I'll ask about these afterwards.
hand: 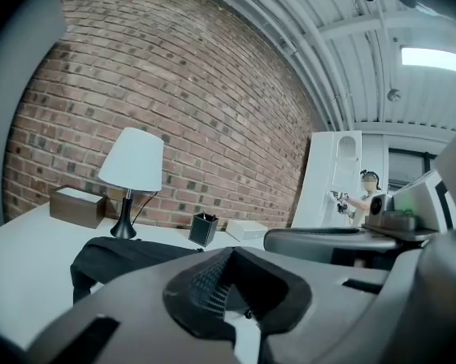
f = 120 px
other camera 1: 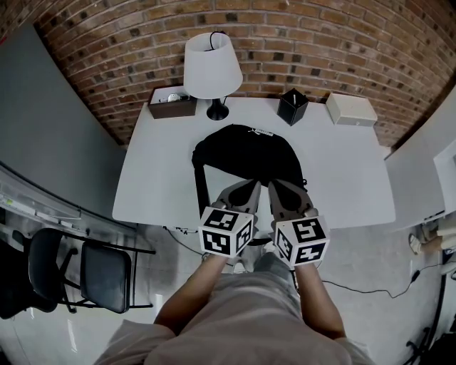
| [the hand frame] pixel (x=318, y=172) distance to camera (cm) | 110.4 |
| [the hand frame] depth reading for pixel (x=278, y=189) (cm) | 104.5 |
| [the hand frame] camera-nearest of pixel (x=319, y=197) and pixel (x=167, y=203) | pixel (x=167, y=203) |
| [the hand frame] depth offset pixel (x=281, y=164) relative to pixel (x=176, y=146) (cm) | 48.5 |
